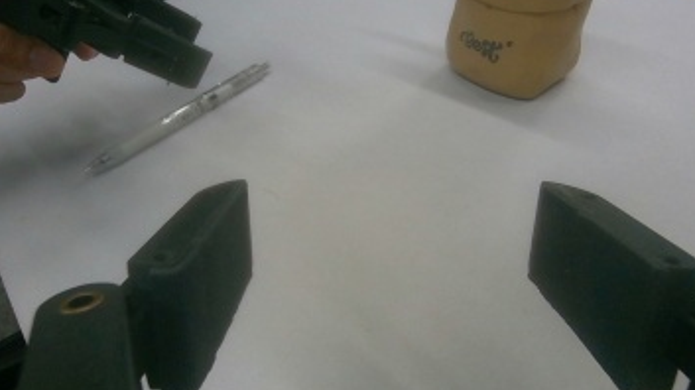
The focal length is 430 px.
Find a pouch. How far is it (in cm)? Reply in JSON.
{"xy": [512, 44], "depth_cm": 25.0}
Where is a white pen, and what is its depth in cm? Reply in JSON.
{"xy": [225, 89], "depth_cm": 31.0}
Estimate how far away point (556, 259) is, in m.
0.090
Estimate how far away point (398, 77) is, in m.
0.311
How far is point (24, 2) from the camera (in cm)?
19.4
